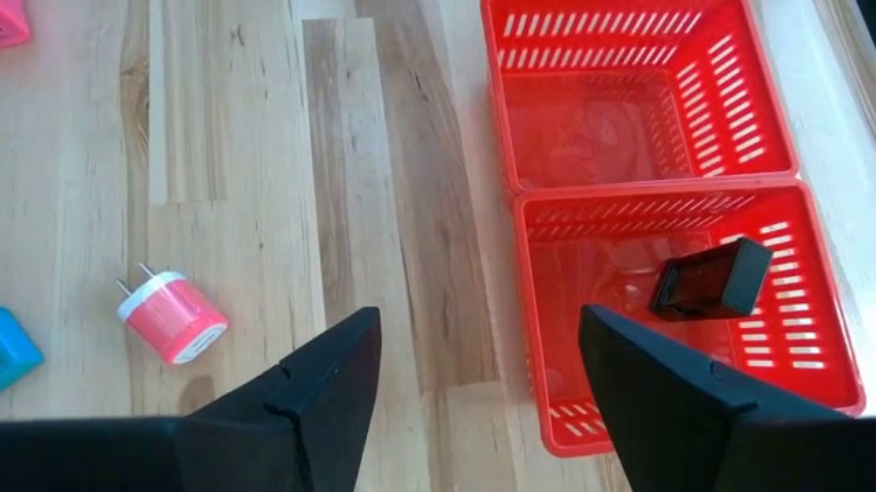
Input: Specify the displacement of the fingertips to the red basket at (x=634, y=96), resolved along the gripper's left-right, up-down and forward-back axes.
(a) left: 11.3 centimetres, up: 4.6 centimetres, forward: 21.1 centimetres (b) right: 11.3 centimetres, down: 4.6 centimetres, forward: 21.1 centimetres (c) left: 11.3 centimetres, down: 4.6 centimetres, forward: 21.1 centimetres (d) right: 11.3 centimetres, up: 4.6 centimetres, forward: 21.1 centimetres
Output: (d)
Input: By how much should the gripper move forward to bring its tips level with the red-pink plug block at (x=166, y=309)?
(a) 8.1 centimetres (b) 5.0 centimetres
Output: (a)
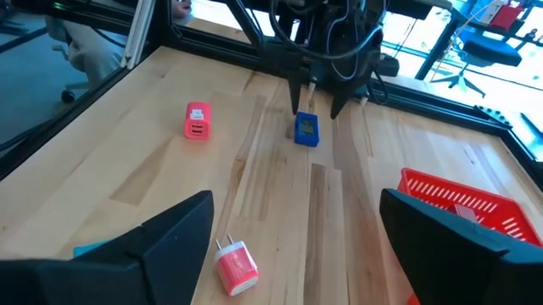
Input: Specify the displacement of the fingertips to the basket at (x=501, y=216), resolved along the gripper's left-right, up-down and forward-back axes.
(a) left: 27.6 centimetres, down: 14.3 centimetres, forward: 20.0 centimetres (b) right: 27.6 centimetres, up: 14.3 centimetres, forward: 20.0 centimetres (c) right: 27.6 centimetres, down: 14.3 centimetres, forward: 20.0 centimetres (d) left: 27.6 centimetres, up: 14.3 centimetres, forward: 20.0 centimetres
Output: (c)
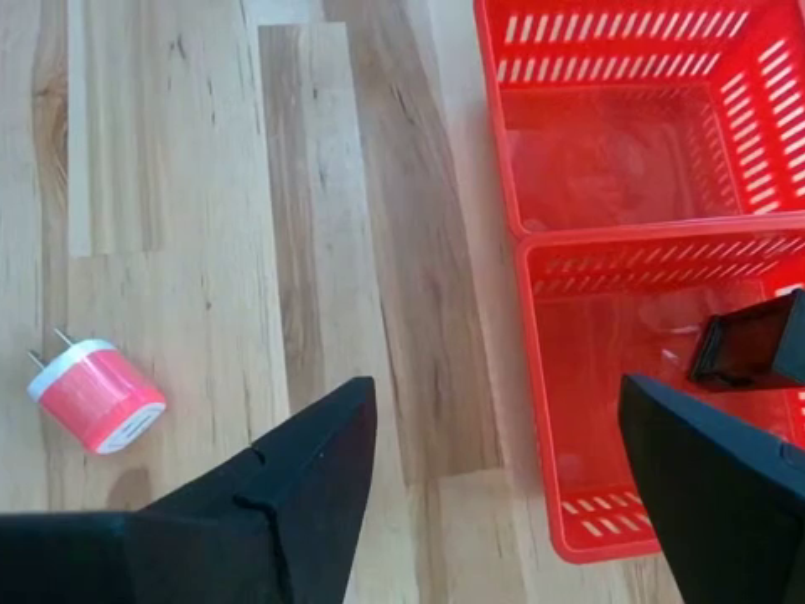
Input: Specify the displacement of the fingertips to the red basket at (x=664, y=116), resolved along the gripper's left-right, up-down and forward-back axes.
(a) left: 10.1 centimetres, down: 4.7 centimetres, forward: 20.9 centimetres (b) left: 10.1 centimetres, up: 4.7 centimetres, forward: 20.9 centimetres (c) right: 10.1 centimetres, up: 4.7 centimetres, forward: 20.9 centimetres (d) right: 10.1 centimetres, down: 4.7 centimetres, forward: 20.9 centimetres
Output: (c)
